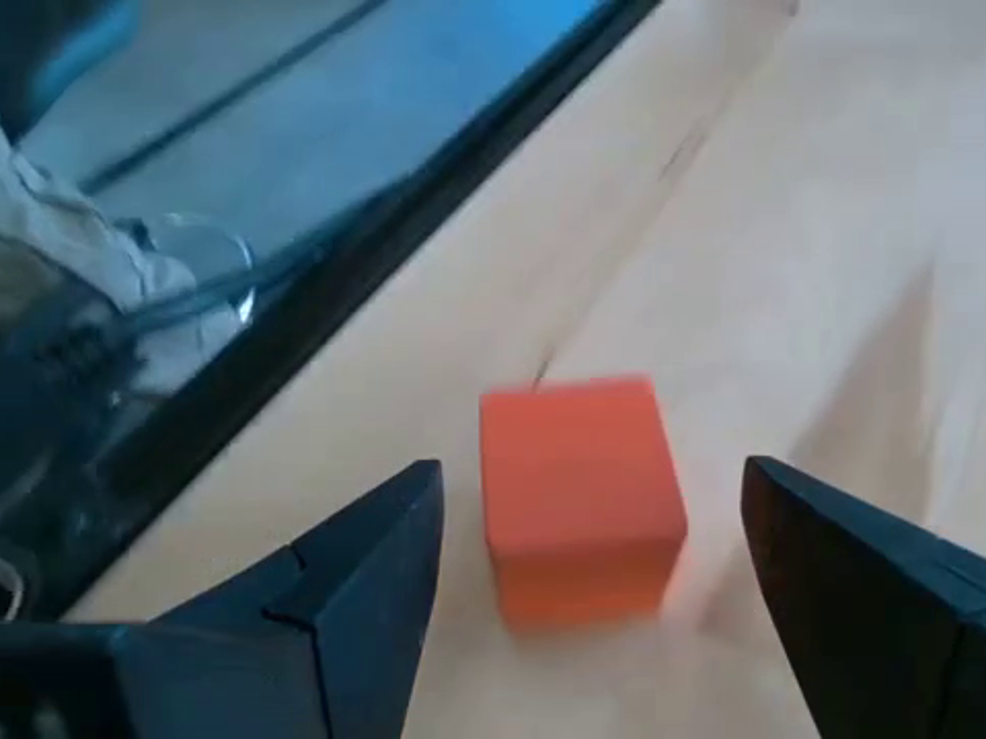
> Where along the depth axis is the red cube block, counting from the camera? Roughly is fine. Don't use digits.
four inches
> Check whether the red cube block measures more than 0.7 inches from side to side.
yep
